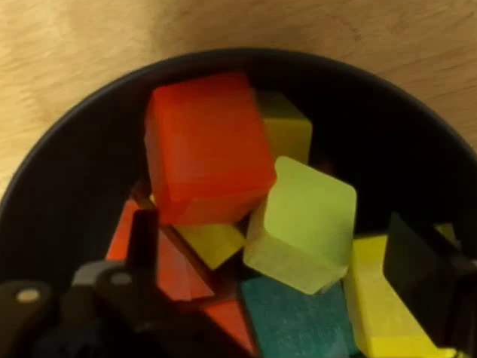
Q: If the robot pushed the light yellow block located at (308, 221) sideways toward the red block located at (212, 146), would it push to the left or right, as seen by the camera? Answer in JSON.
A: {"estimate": "left"}
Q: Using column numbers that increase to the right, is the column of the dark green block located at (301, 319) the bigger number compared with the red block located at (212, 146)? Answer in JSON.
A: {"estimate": "yes"}
